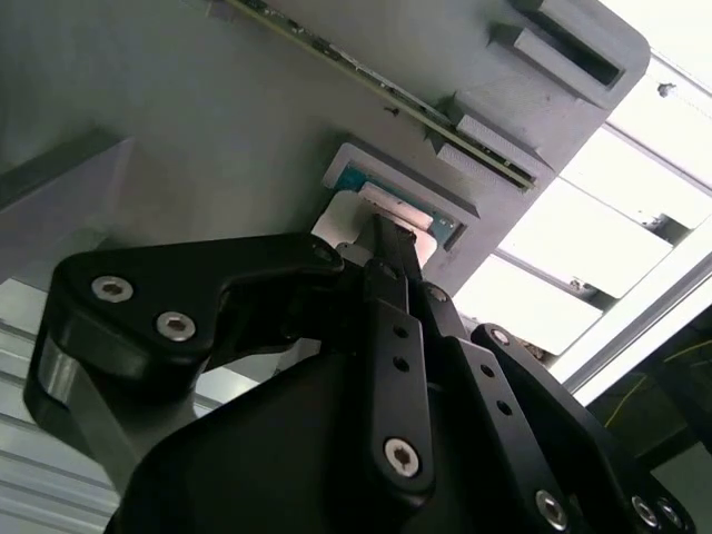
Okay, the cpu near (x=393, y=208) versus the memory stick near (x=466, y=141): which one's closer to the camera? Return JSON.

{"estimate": "memory stick"}

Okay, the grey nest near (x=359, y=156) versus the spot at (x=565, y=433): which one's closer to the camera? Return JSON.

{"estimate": "spot at (x=565, y=433)"}

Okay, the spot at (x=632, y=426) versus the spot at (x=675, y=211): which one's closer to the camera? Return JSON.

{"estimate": "spot at (x=675, y=211)"}

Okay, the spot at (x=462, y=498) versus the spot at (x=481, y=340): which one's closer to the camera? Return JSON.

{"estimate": "spot at (x=462, y=498)"}

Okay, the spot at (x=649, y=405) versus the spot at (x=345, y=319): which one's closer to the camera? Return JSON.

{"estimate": "spot at (x=345, y=319)"}

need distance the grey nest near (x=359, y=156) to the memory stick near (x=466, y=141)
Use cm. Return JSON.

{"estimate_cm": 3.7}

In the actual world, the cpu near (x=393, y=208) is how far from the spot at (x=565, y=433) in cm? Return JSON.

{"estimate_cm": 9.0}

